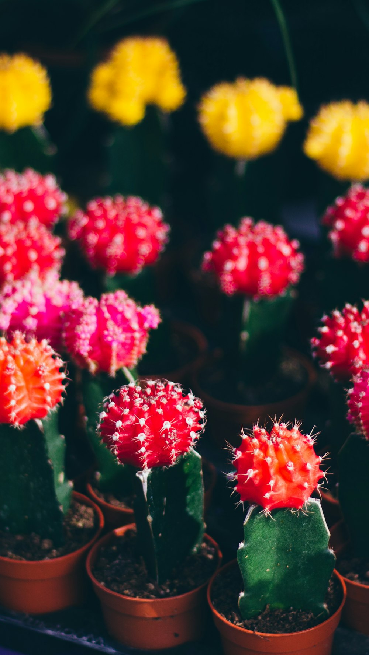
In reality, the terracotta pot at (150, 612) is 5.8 cm wide.
In reality, the green stem segment at (169, 513) is 3.0 cm wide.
Of the potted cactus at (163, 517) and the clay pot rim at (272, 634), the bigger one in real life is the potted cactus.
From the potted cactus at (163, 517) to the terracotta pot at (150, 612) it is 4.3 cm.
